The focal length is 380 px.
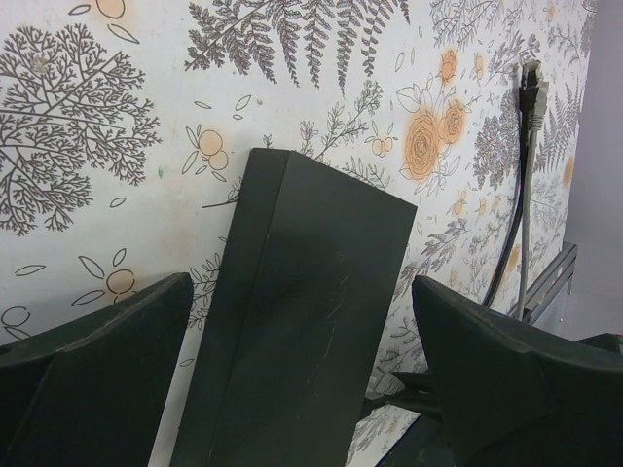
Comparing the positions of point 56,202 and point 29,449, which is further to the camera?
point 56,202

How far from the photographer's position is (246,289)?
14.6 cm

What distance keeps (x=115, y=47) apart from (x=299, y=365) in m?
0.139

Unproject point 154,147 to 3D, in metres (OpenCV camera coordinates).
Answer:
(-0.052, -0.031, 0.133)

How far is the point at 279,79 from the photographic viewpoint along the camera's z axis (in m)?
0.163

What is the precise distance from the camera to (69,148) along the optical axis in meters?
0.116

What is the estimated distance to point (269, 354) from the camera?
0.154 m

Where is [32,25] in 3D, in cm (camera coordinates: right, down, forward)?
(-7.5, -5.8, 10.4)

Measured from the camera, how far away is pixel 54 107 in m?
0.111

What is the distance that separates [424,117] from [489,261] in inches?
7.52

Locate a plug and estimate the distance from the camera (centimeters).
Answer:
[531, 92], 33.0 centimeters

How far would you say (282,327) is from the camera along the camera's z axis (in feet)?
0.514

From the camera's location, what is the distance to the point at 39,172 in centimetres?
11.2

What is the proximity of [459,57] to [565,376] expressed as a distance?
0.822ft

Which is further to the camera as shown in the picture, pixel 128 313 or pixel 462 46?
pixel 462 46

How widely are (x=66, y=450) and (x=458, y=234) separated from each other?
0.972 ft

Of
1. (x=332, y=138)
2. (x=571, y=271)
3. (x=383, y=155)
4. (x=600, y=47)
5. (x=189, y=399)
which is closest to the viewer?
(x=189, y=399)

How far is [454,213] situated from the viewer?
297 mm
